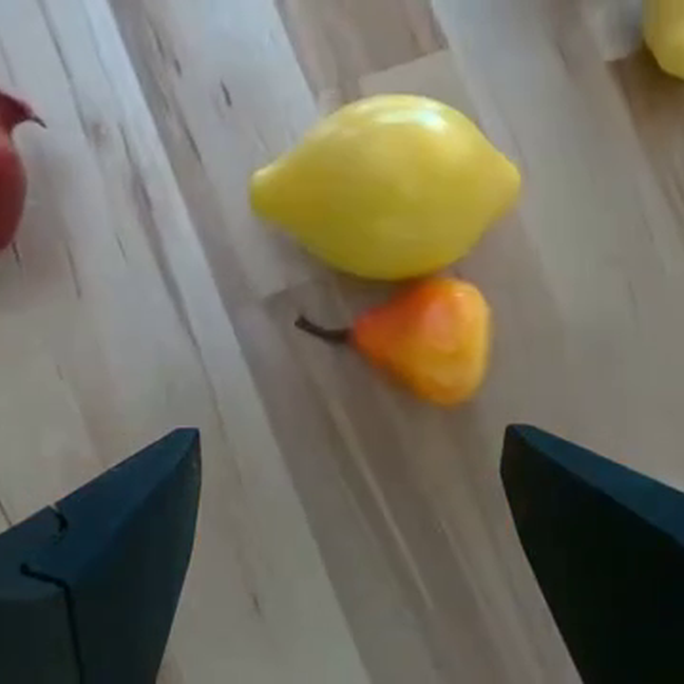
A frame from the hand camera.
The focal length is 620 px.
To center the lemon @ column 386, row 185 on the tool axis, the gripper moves 0.8 centimetres right and 4.0 centimetres up.
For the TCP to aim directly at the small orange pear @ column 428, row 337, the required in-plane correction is 1.9 centimetres right and 0.5 centimetres up.
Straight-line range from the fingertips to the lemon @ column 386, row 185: 6.3 centimetres.
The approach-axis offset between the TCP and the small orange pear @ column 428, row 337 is 4.4 centimetres.
